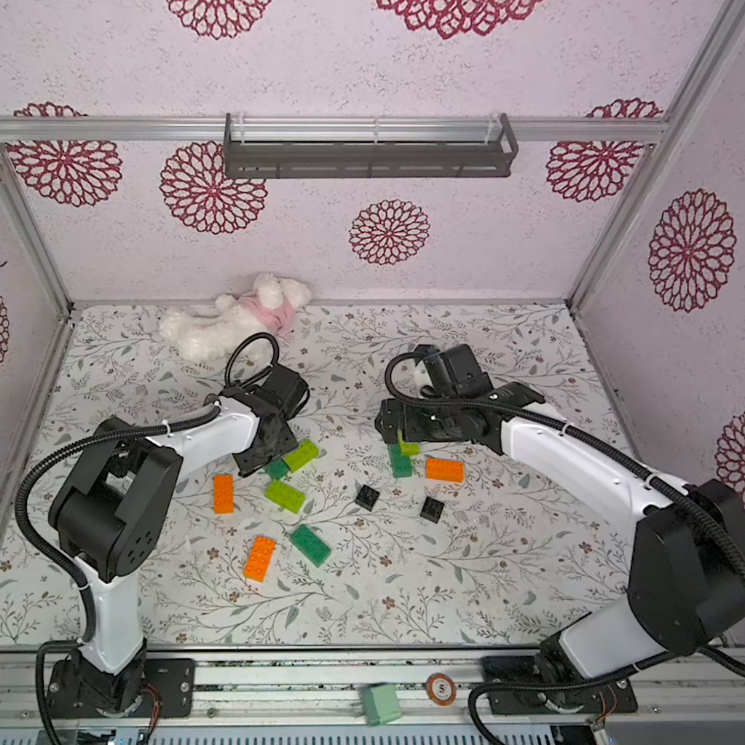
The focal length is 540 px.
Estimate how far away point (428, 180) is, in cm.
105.0
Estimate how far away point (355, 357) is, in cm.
114.8
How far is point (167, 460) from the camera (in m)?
0.513
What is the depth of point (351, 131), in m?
0.947
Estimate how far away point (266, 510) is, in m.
0.933
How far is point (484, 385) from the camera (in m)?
0.694
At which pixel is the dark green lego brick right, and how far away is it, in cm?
(402, 463), 96.7 cm
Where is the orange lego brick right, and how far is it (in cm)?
(438, 470), 95.9 cm
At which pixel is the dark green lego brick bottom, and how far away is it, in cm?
(309, 545), 87.1 cm
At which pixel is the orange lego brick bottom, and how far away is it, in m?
(257, 565), 0.851 m
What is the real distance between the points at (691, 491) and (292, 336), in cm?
81.2
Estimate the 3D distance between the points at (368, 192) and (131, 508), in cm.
78.8
